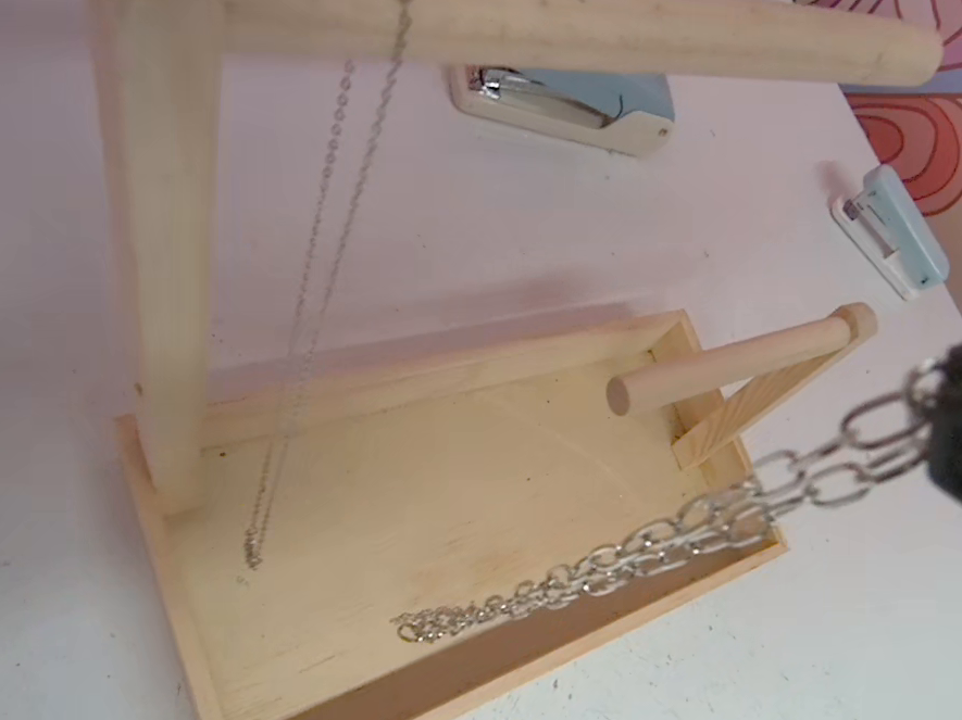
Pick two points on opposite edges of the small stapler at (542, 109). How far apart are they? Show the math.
True size ≈ 14.6 cm
Opposite edges: (457, 105), (673, 116)
Size in pixels = √((673 - 457)² + (116 - 105)²) = 216 px
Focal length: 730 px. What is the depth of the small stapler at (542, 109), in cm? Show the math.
Depth = focal length · true size / size in pixels = 730 · 14.6 / 216 = 49.3 cm
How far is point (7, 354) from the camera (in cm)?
30.0
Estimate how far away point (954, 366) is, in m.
0.09
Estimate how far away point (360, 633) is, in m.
0.33
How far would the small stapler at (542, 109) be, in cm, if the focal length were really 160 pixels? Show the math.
Depth = focal length · true size / size in pixels = 160 · 14.6 / 216 = 10.8 cm
